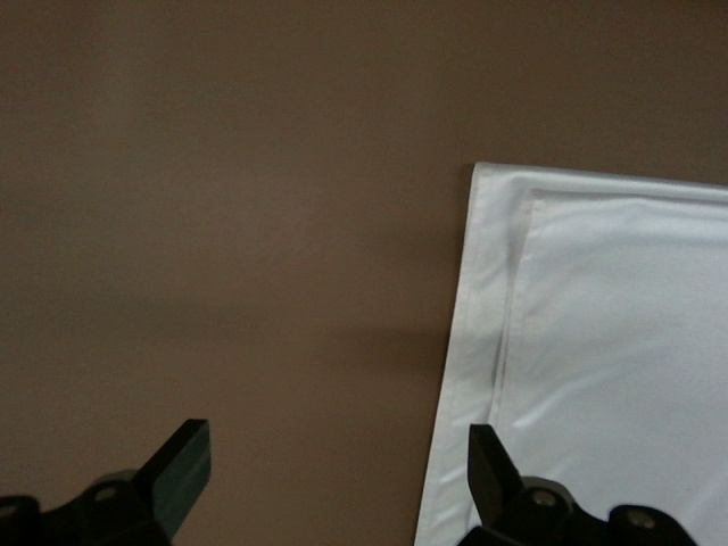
Input: What distance is the point at [74, 243] from the camera at?
Output: 34.3 centimetres
Input: Depth to the point at [297, 383], please.
Output: 34.8 centimetres
Input: How far is the point at [297, 383] away from the point at [74, 243]?
Output: 20.7 centimetres
Input: Depth to the point at [529, 389], please.
Output: 34.3 centimetres
